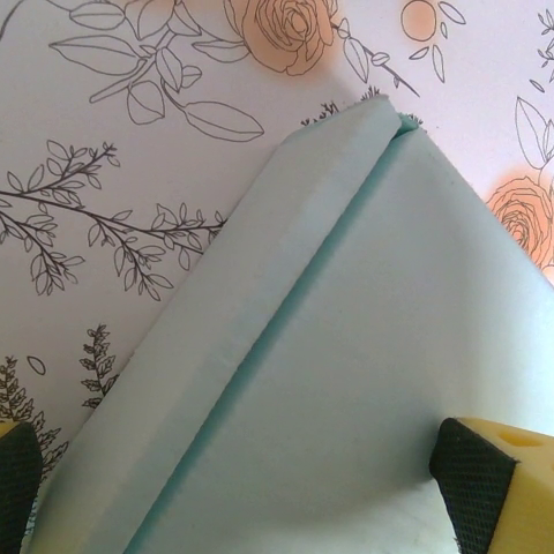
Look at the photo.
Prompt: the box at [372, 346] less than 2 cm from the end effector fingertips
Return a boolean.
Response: False

